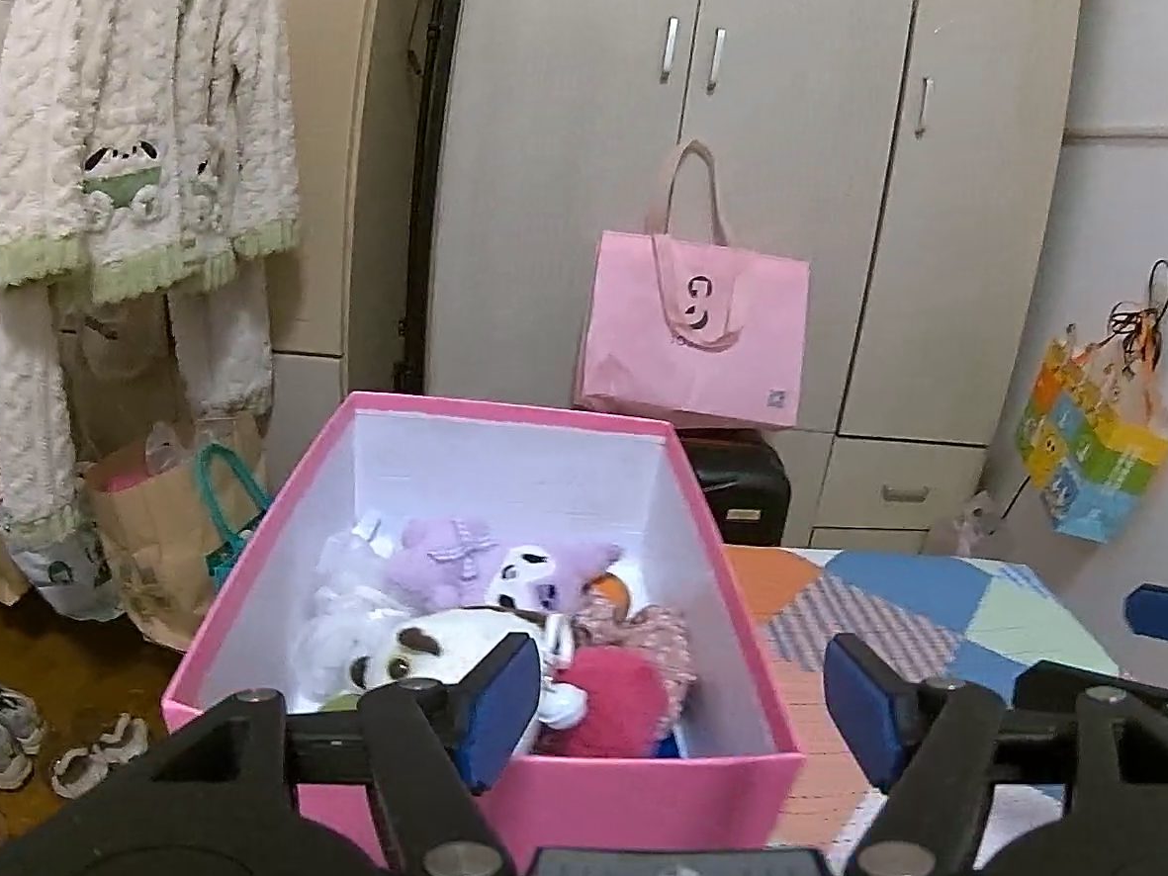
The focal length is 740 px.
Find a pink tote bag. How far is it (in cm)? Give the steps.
Pixel: (695, 331)
Edges: (596, 267), (806, 303)
Span in the image = sqrt((806 - 596)^2 + (303 - 267)^2) = 213 px
Physical span ≈ 31.5 cm
Distance = focal length * physical span / span in the image = 740 * 31.5 / 213 = 109.4 cm
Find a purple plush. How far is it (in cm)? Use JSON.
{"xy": [448, 564], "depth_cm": 35.9}
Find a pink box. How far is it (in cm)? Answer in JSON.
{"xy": [530, 470], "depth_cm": 46.8}
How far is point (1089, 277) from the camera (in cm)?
110.6
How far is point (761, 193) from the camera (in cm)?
109.6
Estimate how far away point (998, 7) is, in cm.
100.2
